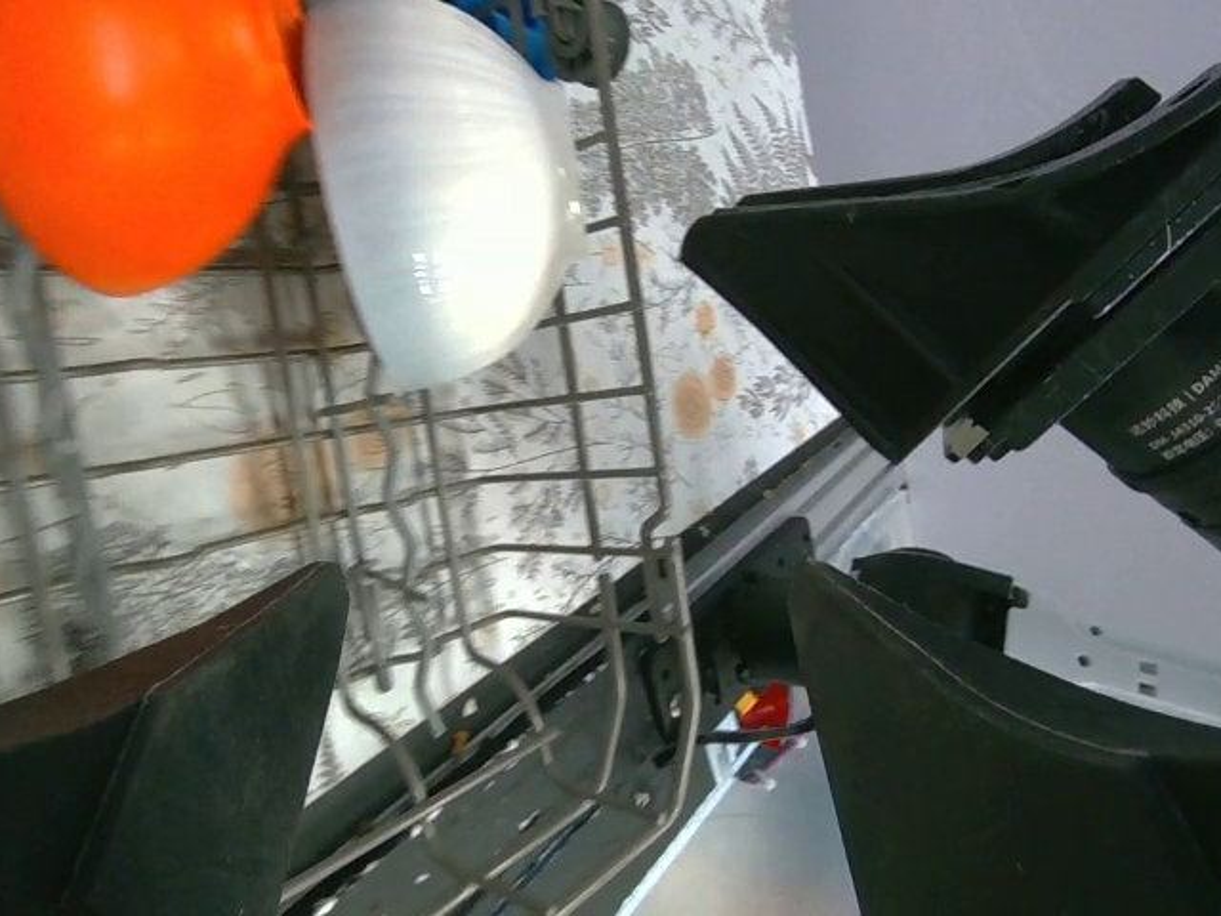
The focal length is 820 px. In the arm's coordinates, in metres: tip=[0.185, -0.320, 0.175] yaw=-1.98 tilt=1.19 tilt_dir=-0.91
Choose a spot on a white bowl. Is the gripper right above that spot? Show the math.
White bowl: pixel (447, 170)
Spot straight below the gripper: (170, 551)
Gap right in the picture ≈ 0.020 m
Gap up in the picture ≈ 0.098 m
Picture right, in the arm's axes = (cos(yaw), sin(yaw)) = (cos(-1.98), sin(-1.98)) = (-0.398, -0.917)
Picture up, in the arm's axes = (-sin(yaw), cos(yaw)) = (0.917, -0.398)
Move = gap right × picture right + gap up × picture up = 0.020 × (-0.398, -0.917) + 0.098 × (0.917, -0.398) = (0.082, -0.057) m
Target = tip + move = (0.185, -0.320) + (0.082, -0.057) = (0.267, -0.377) m
Distance to move = √(0.082² + (-0.057)²) = 0.100 m
Lined up (within 0.02 m)? 0.100 ≥ 0.02, so no
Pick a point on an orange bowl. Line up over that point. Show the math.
Orange bowl: pixel (117, 104)
Spot straight below the gripper: (170, 551)
Gap right in the picture ≈ -0.054 m
Gap up in the picture ≈ 0.091 m
Picture right, in the arm's axes = (cos(yaw), sin(yaw)) = (cos(-1.98), sin(-1.98)) = (-0.398, -0.917)
Picture up, in the arm's axes = (-sin(yaw), cos(yaw)) = (0.917, -0.398)
Move = gap right × picture right + gap up × picture up = -0.054 × (-0.398, -0.917) + 0.091 × (0.917, -0.398) = (0.105, 0.013) m
Target = tip + move = (0.185, -0.320) + (0.105, 0.013) = (0.290, -0.307) m
Distance to move = √(0.105² + 0.013²) = 0.106 m
Lined up already (within 0.02 m)? 0.106 ≥ 0.02, so no
